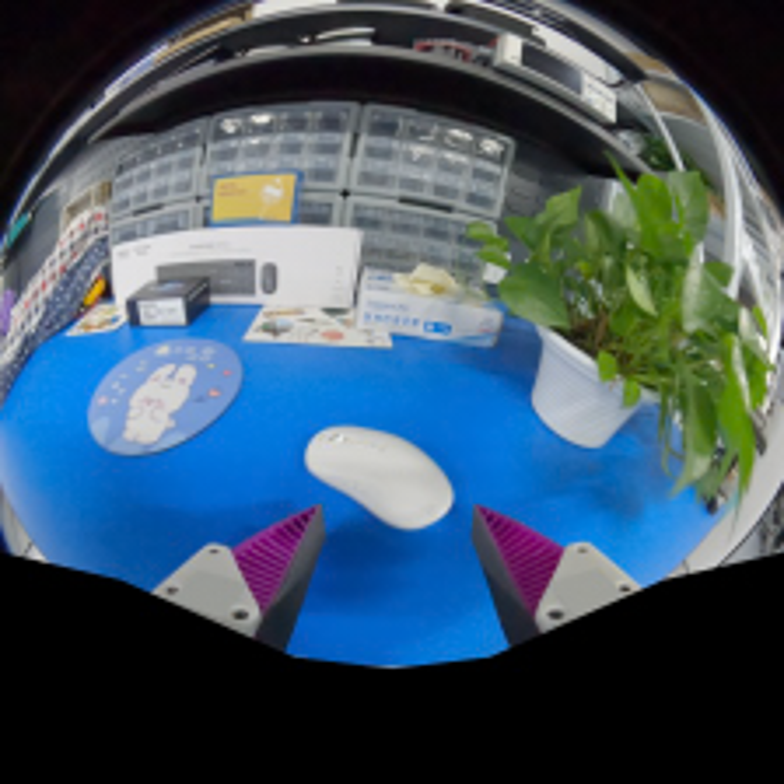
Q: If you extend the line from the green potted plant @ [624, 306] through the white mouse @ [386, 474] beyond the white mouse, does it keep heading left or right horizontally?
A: left
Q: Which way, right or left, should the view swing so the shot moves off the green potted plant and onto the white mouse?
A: left
